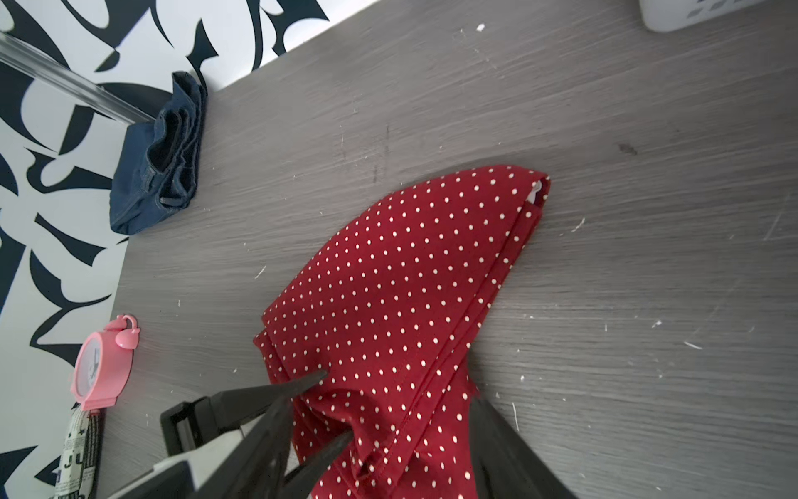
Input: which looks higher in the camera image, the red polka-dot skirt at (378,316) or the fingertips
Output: The red polka-dot skirt at (378,316).
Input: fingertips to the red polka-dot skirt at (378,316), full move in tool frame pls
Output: 2 mm to the left / 59 mm down / 121 mm forward.
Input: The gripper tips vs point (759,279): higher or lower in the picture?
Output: Lower.
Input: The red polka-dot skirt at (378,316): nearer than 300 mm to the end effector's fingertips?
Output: Yep.
